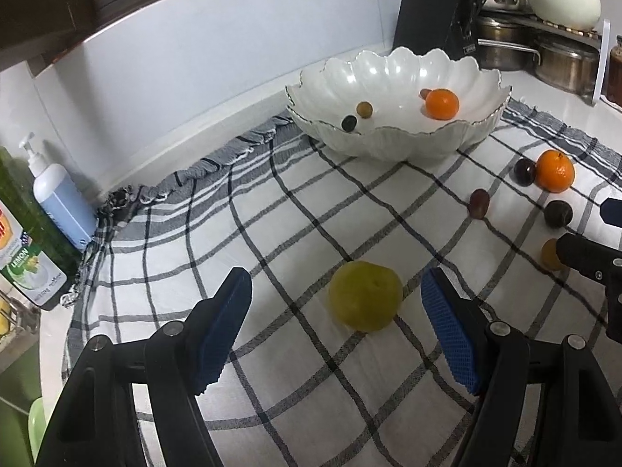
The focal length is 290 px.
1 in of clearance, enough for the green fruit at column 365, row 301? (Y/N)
N
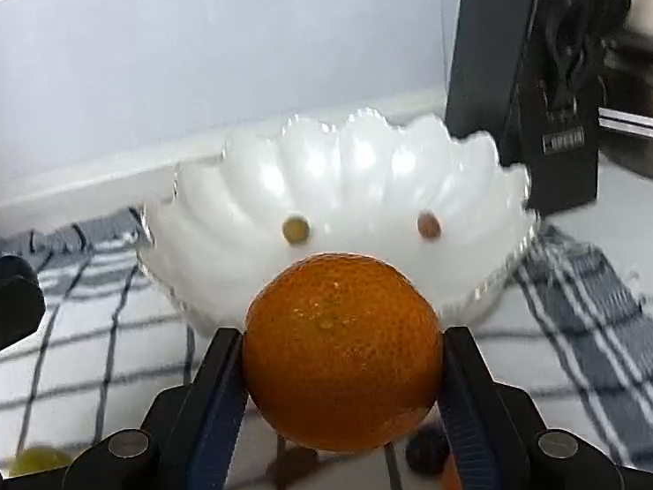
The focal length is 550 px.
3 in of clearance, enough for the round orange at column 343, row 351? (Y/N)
Y
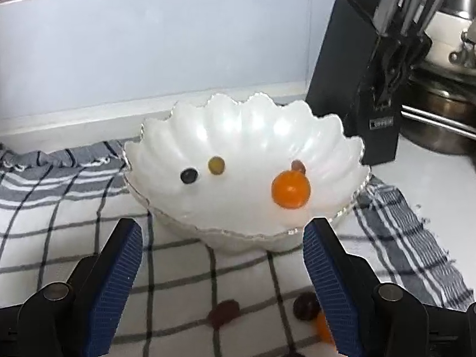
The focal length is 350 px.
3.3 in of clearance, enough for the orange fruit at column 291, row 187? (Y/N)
Y
